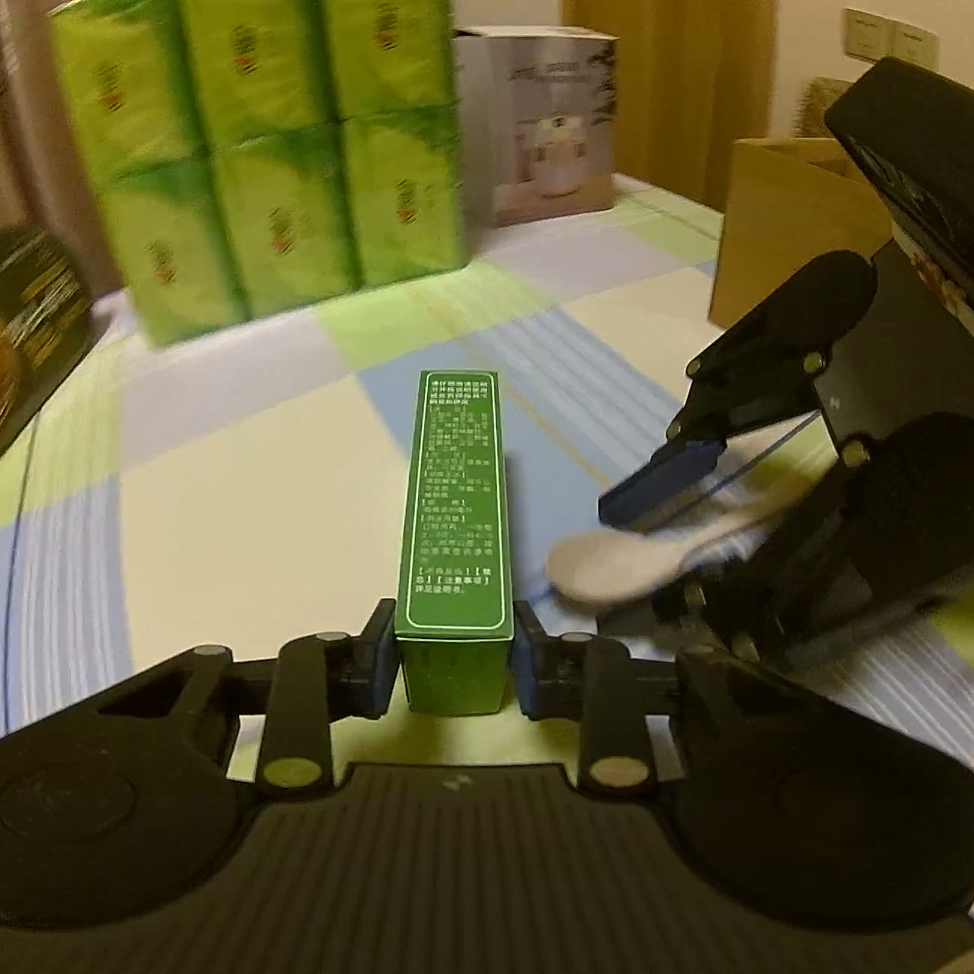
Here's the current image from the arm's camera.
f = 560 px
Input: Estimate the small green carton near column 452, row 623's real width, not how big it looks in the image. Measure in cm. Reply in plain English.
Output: Approximately 2.8 cm.
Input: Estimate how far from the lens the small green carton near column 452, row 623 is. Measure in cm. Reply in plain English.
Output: I'd estimate 13.3 cm.
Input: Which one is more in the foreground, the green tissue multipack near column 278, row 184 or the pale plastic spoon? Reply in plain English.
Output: The nearer one is the pale plastic spoon.
